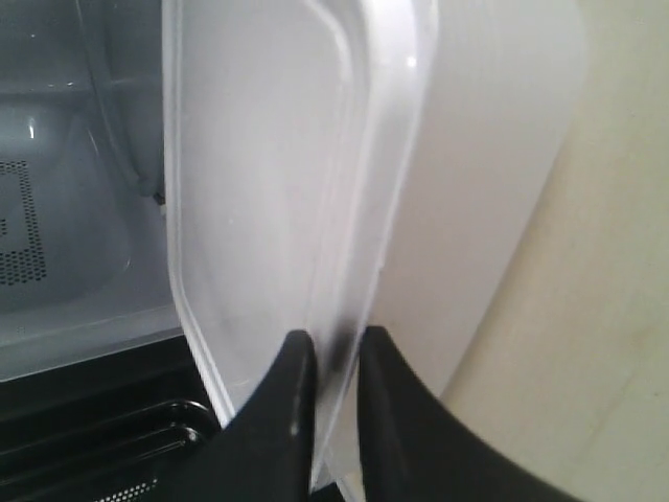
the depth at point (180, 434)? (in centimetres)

24.2 centimetres

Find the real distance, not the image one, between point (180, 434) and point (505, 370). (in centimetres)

15.9 centimetres

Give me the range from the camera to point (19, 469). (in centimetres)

21.7 centimetres

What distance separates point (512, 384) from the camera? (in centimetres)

15.6 centimetres

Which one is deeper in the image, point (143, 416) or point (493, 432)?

point (143, 416)

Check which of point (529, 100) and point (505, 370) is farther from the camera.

point (505, 370)

